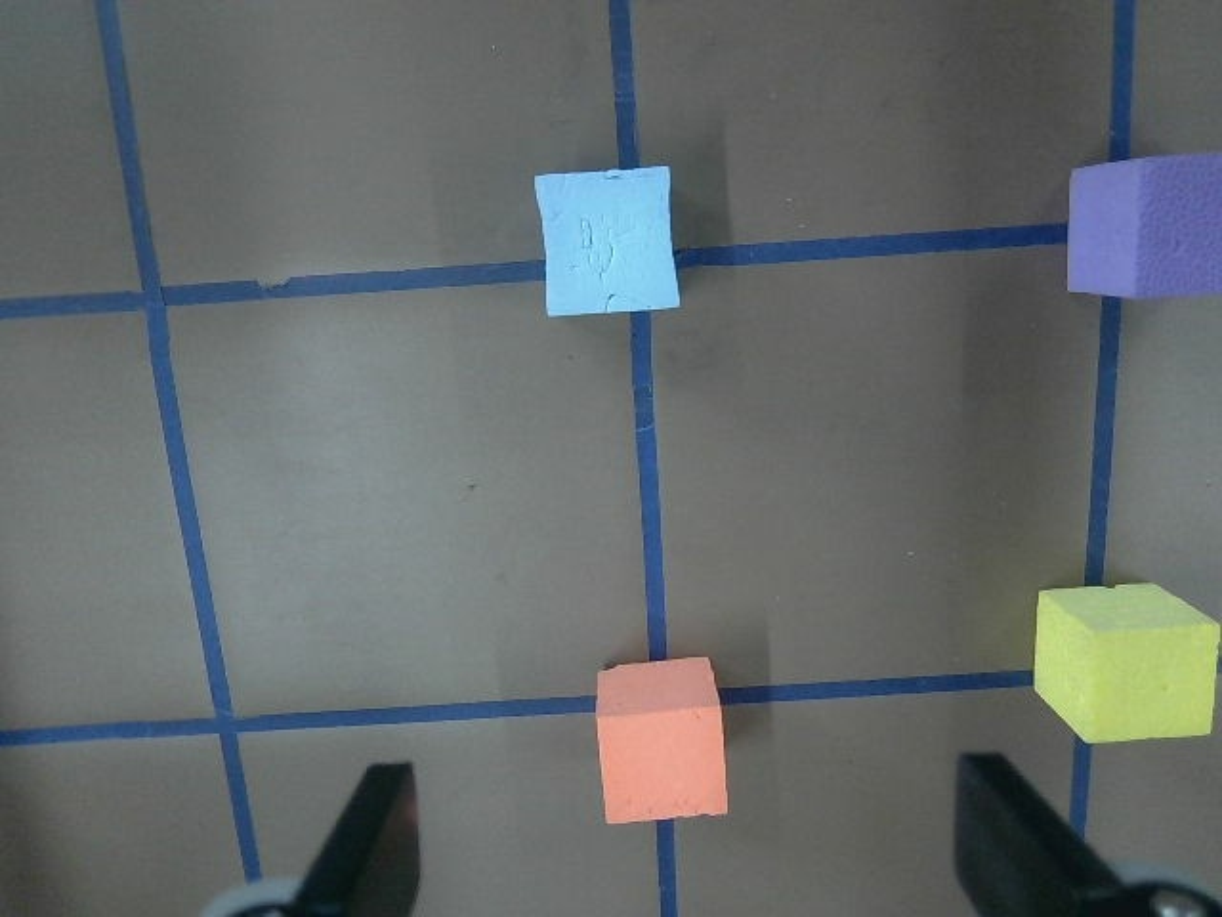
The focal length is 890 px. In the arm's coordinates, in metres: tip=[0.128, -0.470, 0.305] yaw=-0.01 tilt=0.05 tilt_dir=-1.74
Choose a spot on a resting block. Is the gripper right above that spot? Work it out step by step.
Resting block: pixel (1127, 654)
Going straight down, the gripper lands at: (643, 474)
Offset right in the picture ≈ 0.227 m
Offset up in the picture ≈ -0.082 m
Picture right, in the arm's axes = (cos(yaw), sin(yaw)) = (cos(-0.01), sin(-0.01)) = (1.000, -0.010)
Picture up, in the arm's axes = (-sin(yaw), cos(yaw)) = (0.010, 1.000)
Move = offset right × picture right + offset up × picture up = 0.227 × (1.000, -0.010) + (-0.082) × (0.010, 1.000) = (0.226, -0.084) m
Target = tip + move = (0.128, -0.470) + (0.226, -0.084) = (0.354, -0.554) m
Distance to move = √(0.226² + (-0.084)²) = 0.241 m
Lined up (within 0.02 m)? 0.241 ≥ 0.02, so no
